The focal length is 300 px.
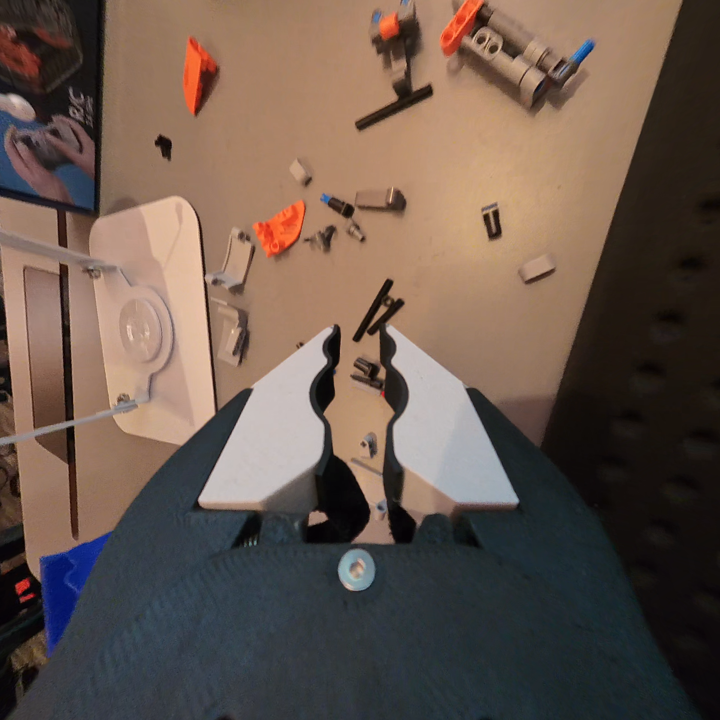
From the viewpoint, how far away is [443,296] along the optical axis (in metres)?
0.18

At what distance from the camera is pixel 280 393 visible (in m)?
0.09

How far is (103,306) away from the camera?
0.32 meters

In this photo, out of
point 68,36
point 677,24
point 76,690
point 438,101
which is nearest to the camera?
point 76,690

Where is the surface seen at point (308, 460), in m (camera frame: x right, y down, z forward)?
(-0.012, 0.024, 0.071)

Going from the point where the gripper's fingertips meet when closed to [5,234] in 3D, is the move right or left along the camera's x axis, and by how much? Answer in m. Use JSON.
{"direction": "left", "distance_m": 0.253}

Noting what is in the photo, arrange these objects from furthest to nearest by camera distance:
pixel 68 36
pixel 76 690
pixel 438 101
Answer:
1. pixel 68 36
2. pixel 438 101
3. pixel 76 690

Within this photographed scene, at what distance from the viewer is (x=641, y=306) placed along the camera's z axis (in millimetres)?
128

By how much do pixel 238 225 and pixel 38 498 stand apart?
0.57m

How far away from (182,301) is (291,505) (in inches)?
10.37

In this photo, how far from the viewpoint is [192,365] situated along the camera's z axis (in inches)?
10.87

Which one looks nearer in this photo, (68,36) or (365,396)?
(365,396)

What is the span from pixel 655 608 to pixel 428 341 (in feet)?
0.54

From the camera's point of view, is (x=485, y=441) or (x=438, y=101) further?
(x=438, y=101)

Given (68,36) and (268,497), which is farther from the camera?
(68,36)

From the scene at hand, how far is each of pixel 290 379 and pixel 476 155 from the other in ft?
0.52

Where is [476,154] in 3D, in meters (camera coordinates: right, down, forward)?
(0.063, -0.111, 0.163)

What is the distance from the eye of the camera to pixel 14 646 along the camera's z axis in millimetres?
642

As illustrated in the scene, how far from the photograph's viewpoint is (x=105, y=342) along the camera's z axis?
1.076ft

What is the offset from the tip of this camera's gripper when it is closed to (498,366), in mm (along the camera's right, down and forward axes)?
(78, 19, 20)

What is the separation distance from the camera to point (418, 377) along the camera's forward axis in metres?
0.10

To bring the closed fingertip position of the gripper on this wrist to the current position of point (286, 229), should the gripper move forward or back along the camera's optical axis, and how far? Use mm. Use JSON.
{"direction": "forward", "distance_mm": 66}

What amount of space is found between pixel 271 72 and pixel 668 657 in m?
0.40

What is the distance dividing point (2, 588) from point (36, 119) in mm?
2763

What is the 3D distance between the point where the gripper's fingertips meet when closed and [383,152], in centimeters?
11.6

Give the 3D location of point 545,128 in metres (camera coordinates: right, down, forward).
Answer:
(0.091, -0.114, 0.149)

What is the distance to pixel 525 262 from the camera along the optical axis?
0.522ft
